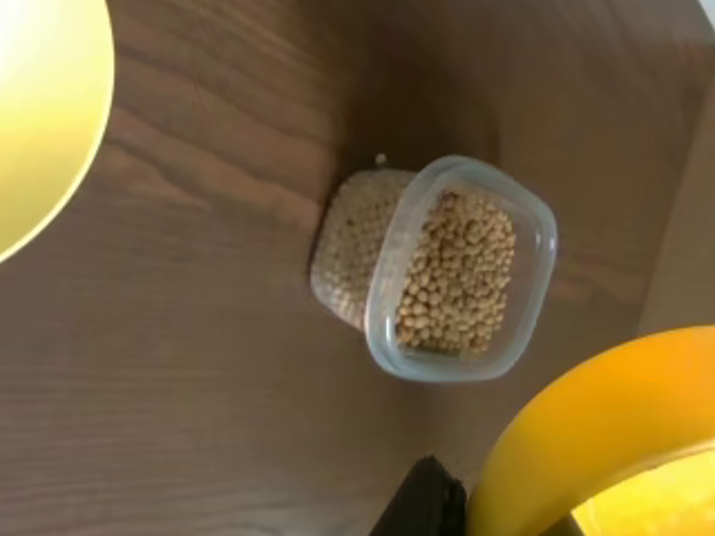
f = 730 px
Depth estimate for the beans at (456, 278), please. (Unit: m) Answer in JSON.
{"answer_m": 0.427}

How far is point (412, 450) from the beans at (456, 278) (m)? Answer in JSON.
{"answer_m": 0.173}

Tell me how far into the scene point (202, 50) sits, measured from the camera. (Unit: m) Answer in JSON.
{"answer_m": 0.326}

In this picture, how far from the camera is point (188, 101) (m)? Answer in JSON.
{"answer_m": 0.329}

